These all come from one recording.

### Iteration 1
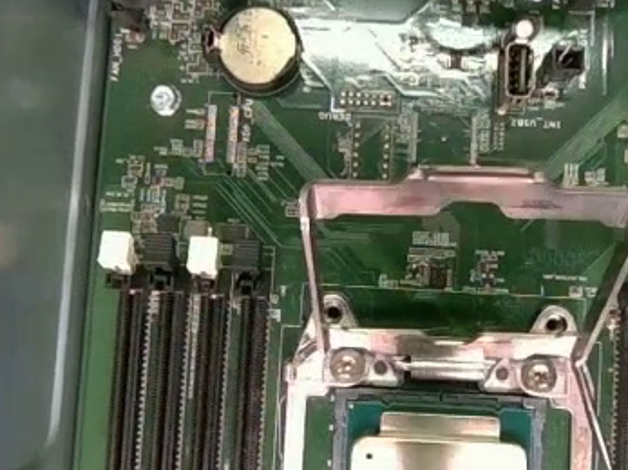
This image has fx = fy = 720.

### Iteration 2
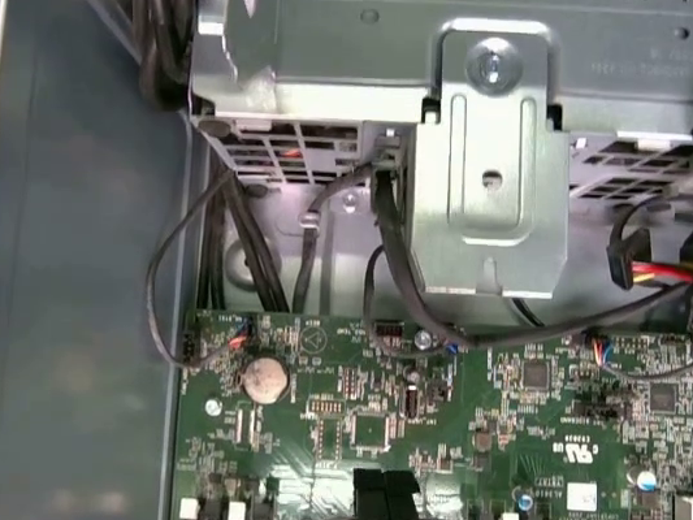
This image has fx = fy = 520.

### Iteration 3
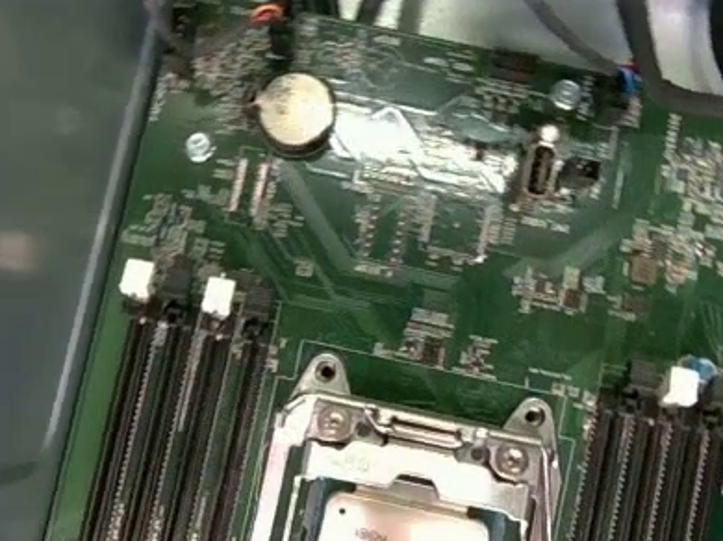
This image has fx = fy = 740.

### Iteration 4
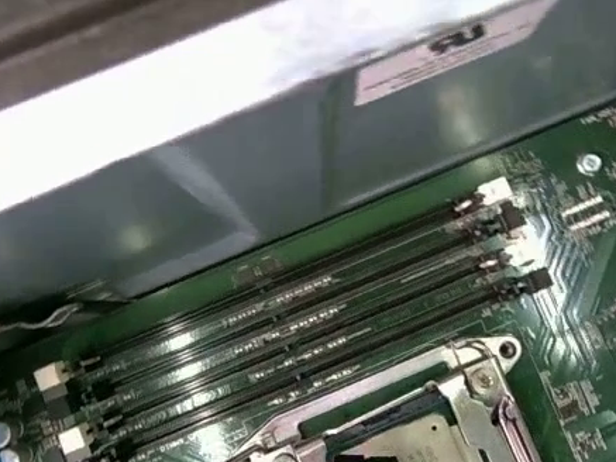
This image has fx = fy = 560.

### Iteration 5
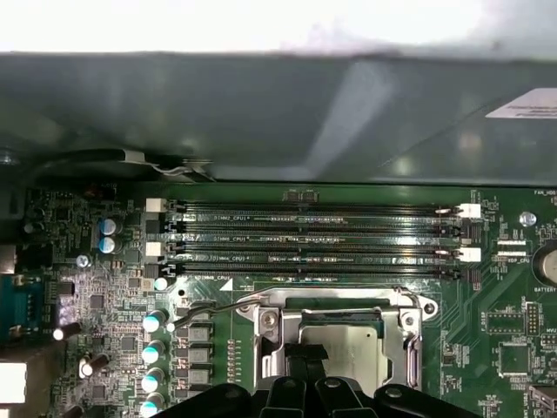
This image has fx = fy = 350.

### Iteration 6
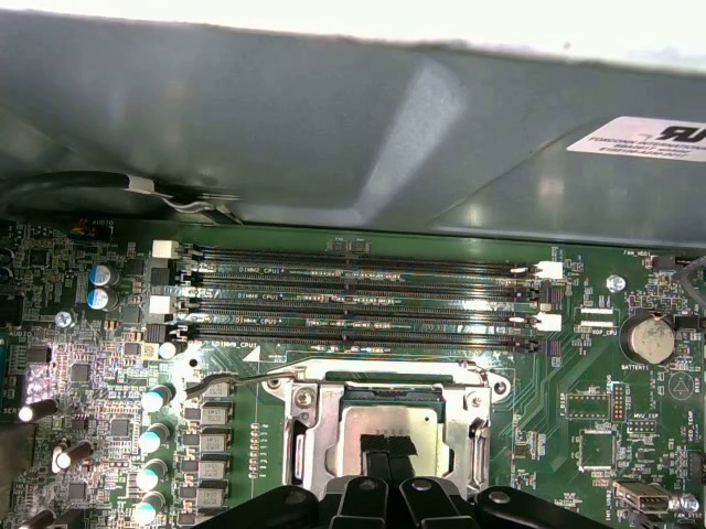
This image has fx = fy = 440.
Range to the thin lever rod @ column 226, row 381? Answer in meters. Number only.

0.167

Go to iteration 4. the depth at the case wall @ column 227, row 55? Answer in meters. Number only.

0.040

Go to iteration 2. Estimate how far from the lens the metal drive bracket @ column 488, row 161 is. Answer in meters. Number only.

0.161

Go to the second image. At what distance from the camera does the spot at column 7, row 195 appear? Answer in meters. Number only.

0.116

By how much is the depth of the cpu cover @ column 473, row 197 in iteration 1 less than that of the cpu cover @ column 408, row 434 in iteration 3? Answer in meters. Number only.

0.064

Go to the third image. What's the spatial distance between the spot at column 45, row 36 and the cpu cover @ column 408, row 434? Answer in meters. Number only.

0.122

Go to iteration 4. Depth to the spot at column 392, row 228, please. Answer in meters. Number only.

0.186

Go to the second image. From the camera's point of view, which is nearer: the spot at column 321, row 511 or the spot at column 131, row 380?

spot at column 131, row 380

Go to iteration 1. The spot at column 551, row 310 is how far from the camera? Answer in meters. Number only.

0.174

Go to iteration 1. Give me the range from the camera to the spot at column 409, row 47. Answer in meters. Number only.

0.184

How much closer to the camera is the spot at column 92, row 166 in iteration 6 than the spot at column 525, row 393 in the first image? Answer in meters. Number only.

0.050

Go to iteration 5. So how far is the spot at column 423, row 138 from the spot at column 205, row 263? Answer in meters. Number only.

0.120

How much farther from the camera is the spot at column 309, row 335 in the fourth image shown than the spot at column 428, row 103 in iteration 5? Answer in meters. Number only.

0.113

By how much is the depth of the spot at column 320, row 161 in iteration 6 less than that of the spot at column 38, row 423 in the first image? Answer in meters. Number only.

0.066

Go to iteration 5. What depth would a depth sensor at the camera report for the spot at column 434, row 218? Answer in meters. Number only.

0.174

